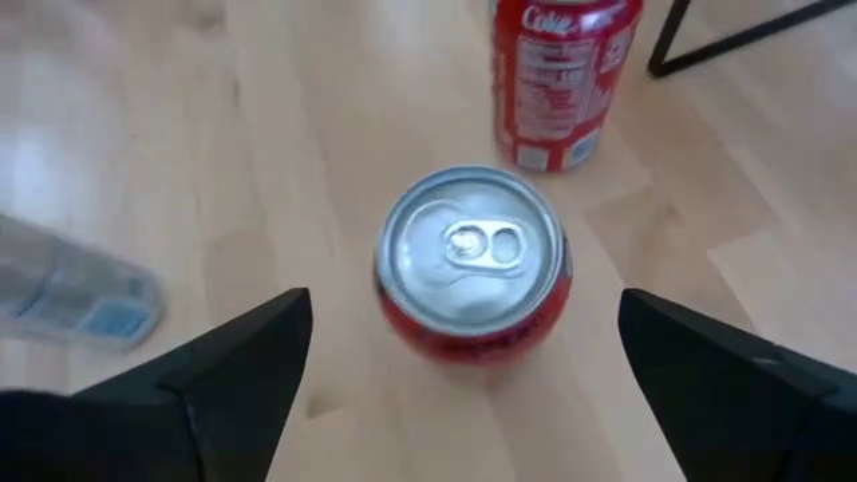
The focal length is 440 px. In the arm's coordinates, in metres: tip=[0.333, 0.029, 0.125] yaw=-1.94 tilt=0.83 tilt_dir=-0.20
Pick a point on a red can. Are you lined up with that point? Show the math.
Red can: at (472, 261)
Going straight down, the gripper lands at: (475, 334)
Offset right in the picture: about 0.000 m
Offset up in the picture: about 0.022 m
Picture right, in the arm's axes = (cos(yaw), sin(yaw)) = (cos(-1.94), sin(-1.94)) = (-0.361, -0.933)
Picture up, in the arm's axes = (-sin(yaw), cos(yaw)) = (0.933, -0.361)
Move = offset right * picture right + offset up * picture up = 0.000 * (-0.361, -0.933) + 0.022 * (0.933, -0.361) = (0.021, -0.008) m
New position = tip + move = (0.333, 0.029) + (0.021, -0.008) = (0.354, 0.021) m
Length of the move = sqrt(0.021^2 + (-0.008)^2) = 0.022 m
Lined up (within 0.02 m)? 0.022 >= 0.02, so no
